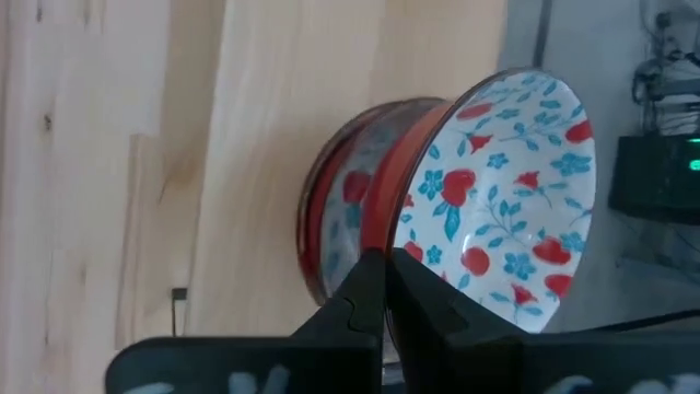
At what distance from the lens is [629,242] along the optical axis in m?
2.270

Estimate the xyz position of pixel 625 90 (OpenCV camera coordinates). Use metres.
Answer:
(1.598, -0.640, 2.057)

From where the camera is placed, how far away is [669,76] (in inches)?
88.16

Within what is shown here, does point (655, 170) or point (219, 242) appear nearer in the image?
point (219, 242)

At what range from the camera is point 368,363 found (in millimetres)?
37

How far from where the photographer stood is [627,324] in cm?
242.5

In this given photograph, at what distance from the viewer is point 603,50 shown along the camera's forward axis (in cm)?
190.0

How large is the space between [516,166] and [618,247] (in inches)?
103.57

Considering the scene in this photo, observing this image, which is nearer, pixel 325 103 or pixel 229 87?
pixel 229 87

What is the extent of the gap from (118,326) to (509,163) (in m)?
0.329

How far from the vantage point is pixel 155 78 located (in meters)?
0.291

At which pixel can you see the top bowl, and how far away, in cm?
[493, 187], 16.3 cm

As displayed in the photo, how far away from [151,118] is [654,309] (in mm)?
3389

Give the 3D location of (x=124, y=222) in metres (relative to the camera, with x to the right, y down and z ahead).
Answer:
(-0.188, 0.019, 0.294)

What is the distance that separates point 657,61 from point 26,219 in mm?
3020

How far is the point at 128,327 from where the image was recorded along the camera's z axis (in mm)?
305

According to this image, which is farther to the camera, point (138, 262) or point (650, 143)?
point (650, 143)

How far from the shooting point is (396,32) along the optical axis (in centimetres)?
22.5
